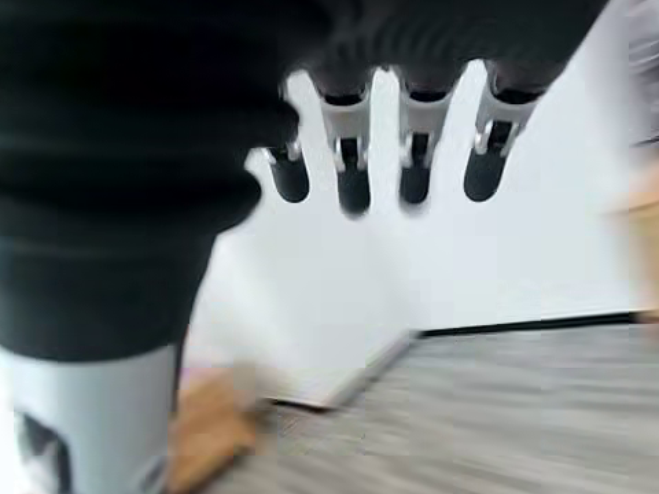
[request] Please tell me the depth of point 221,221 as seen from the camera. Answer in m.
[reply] ~0.07 meters
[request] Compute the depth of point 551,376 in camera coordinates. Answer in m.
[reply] ~1.29 meters
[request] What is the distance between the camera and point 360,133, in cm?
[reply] ~16 centimeters
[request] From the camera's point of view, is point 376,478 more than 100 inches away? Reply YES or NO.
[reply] NO
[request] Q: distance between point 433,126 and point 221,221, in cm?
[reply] ~11 centimeters
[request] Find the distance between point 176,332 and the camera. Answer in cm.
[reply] ~7 centimeters
